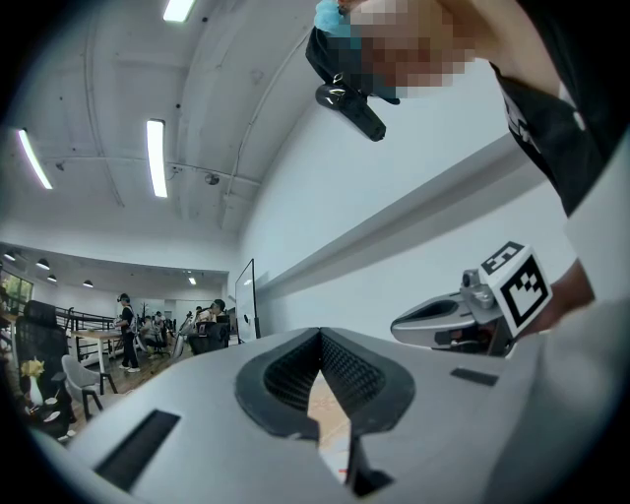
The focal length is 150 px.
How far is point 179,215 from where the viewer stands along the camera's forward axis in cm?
252.8

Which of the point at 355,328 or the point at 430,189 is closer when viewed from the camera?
the point at 430,189

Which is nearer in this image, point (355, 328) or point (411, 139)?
point (411, 139)

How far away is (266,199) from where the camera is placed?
177.3cm

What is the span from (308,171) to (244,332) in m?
1.858

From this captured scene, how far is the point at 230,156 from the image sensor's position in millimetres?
1751

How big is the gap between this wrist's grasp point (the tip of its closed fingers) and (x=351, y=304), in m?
0.784

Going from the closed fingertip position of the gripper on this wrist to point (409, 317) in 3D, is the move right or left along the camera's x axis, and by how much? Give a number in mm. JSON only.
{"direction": "right", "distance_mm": 124}

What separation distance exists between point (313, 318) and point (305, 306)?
13.0cm

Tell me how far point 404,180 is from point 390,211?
0.135 metres

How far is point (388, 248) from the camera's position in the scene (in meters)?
0.684

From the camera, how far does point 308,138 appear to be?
1099mm

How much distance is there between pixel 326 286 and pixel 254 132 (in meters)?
1.876

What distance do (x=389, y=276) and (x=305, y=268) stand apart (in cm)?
66.0

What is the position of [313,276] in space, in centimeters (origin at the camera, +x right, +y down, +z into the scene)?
(-2.0, 17.6, 113.2)

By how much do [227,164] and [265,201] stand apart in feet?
3.158

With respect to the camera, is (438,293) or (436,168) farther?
(438,293)

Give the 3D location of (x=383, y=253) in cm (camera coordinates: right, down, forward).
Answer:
(33.6, 0.1, 70.3)

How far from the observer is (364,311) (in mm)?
755

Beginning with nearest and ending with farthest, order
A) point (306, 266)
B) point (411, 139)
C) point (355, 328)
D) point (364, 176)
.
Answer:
point (411, 139), point (364, 176), point (355, 328), point (306, 266)

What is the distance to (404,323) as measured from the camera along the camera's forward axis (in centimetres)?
17.4

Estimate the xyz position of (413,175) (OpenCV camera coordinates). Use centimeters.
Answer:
(36.0, -28.6, 45.2)

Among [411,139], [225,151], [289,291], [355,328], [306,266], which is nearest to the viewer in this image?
[411,139]

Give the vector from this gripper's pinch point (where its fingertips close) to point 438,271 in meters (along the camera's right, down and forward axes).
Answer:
(0.487, 0.019, 0.389)

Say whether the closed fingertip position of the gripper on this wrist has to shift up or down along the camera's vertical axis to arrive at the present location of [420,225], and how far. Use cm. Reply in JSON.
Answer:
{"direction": "up", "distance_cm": 17.4}

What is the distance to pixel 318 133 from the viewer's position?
99.0cm

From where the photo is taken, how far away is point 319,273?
107.7cm
